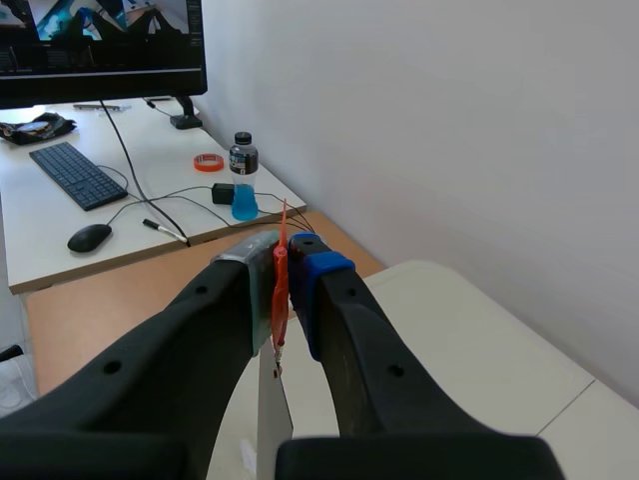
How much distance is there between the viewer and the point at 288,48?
100.1 cm

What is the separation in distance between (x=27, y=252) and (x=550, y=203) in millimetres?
1021

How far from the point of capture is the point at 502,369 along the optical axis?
0.460 m

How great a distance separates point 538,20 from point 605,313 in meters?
0.417

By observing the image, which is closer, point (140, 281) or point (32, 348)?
point (32, 348)

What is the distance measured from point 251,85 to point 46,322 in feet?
2.815

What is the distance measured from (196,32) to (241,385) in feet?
3.727

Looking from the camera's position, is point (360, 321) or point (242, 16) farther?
point (242, 16)

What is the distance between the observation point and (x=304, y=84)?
98.8 centimetres

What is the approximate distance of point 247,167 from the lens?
0.934m

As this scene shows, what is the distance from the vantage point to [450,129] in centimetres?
67.4

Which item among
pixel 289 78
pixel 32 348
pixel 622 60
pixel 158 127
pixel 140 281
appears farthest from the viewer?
pixel 158 127

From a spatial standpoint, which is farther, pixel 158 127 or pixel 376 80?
pixel 158 127

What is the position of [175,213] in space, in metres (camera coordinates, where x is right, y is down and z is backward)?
(-0.387, -0.062, -1.007)

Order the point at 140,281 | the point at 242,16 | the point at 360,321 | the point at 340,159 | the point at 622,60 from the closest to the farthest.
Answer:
1. the point at 360,321
2. the point at 622,60
3. the point at 140,281
4. the point at 340,159
5. the point at 242,16

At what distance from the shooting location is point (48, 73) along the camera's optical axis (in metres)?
1.032

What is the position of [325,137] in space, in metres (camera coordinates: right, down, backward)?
(0.002, -0.251, -0.981)

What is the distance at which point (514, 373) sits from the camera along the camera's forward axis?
456 millimetres

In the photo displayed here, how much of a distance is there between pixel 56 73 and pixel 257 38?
55.2cm

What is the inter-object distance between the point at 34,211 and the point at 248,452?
3.034 feet

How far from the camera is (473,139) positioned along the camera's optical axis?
0.645 meters

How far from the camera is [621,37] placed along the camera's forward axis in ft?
1.478

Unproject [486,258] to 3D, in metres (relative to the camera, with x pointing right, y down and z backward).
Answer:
(0.287, 0.037, -0.692)
